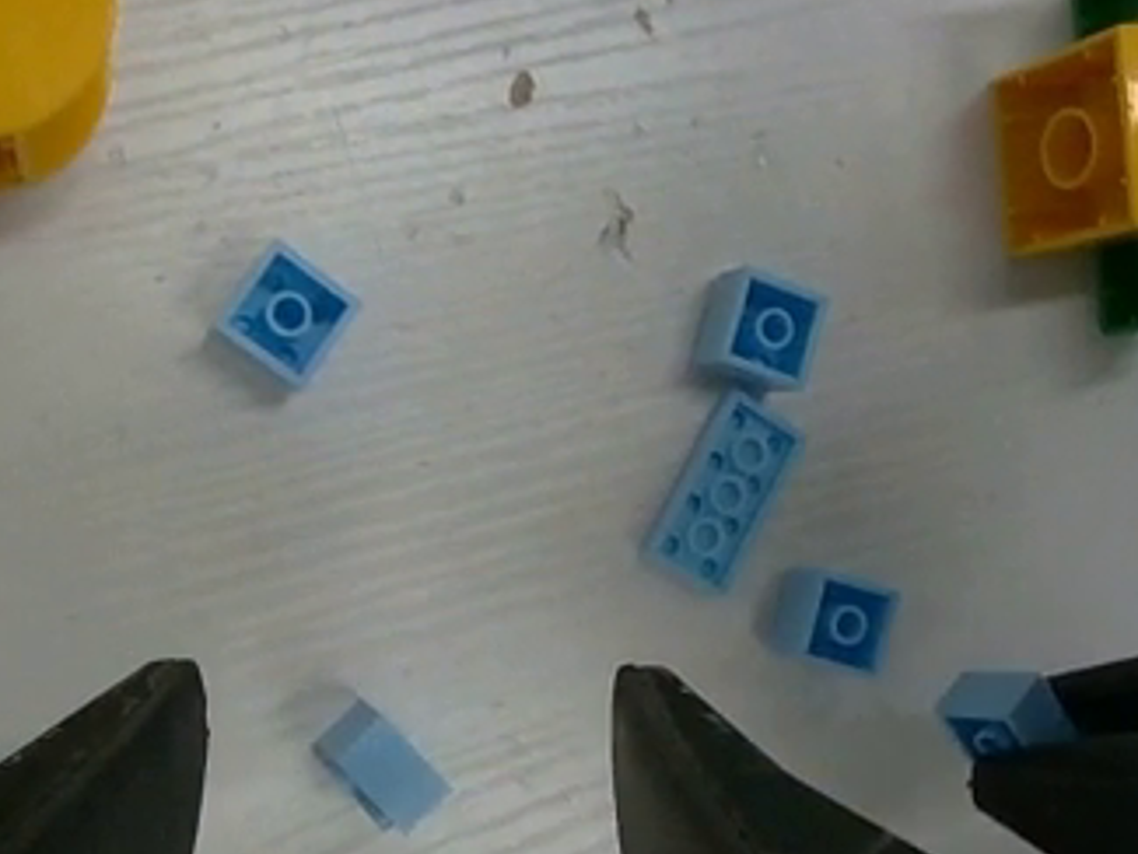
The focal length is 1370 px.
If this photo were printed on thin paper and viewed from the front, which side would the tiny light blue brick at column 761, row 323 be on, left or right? right
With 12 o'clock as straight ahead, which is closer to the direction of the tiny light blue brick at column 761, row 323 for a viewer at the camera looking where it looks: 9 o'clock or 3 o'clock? 3 o'clock
